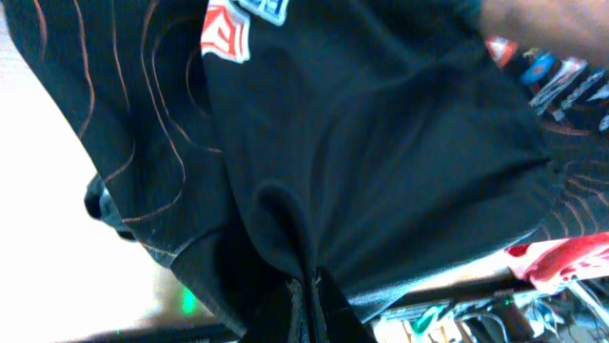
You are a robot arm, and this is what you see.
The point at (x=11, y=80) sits 154 millimetres from the camera.
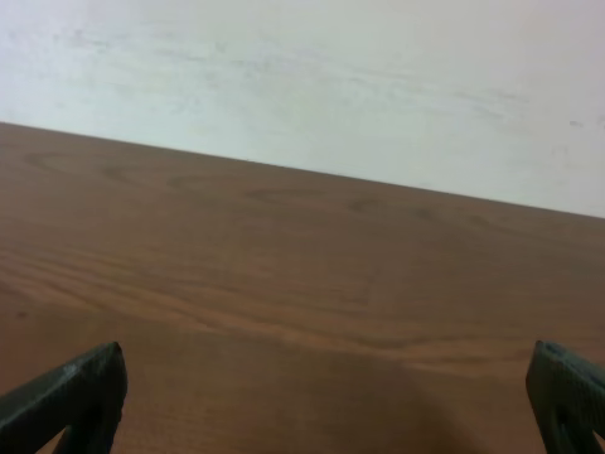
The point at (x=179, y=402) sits 271 millimetres from the camera.
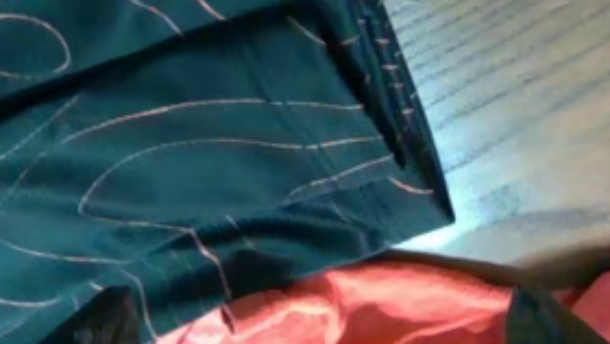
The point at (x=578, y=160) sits 233 millimetres from the camera.
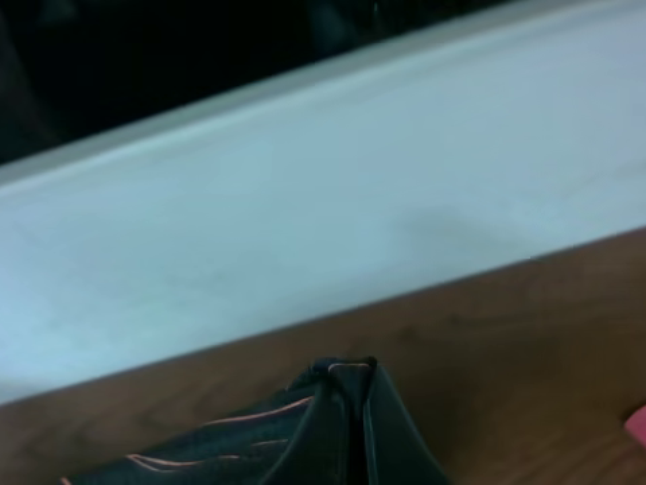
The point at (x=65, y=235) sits 598 millimetres from the camera.
